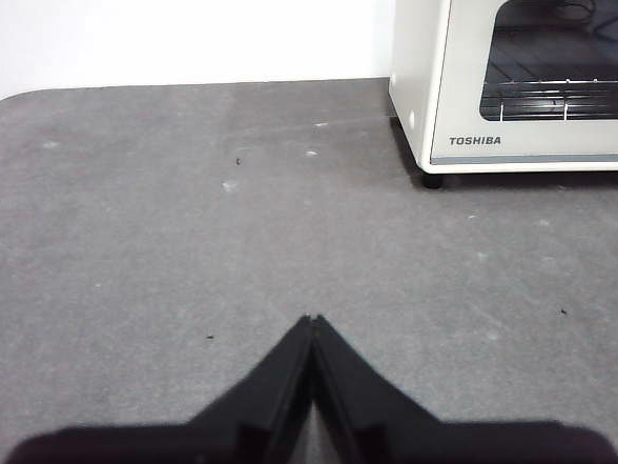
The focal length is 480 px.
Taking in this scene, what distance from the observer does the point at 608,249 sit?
344 mm

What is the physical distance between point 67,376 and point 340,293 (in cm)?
16.2

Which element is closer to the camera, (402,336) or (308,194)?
(402,336)

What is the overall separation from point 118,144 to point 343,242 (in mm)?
293

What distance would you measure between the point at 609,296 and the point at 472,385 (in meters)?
0.12

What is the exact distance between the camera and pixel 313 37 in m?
0.66

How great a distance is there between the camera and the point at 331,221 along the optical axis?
38.1 cm

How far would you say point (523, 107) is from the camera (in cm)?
36.8

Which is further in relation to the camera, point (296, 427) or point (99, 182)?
point (99, 182)

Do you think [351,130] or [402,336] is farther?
[351,130]

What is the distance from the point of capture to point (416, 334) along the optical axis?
27.8cm

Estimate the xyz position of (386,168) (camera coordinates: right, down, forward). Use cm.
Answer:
(7.4, -6.0, 45.6)

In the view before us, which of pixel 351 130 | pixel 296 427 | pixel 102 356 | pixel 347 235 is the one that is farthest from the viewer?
pixel 351 130

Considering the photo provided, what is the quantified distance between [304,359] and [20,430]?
7.85 inches

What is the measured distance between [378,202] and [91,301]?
0.23 m

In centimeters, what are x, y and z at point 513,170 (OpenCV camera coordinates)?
(16.8, -5.0, 39.3)

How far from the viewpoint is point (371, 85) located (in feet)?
2.18

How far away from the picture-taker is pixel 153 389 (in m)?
0.25

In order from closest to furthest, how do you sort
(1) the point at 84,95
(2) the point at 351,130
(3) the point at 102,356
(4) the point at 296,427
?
1. (4) the point at 296,427
2. (3) the point at 102,356
3. (2) the point at 351,130
4. (1) the point at 84,95

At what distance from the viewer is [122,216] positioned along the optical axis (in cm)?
39.1

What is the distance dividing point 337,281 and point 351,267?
0.02 m

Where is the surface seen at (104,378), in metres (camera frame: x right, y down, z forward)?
(-0.109, 0.078, 0.256)

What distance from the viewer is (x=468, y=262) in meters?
0.33
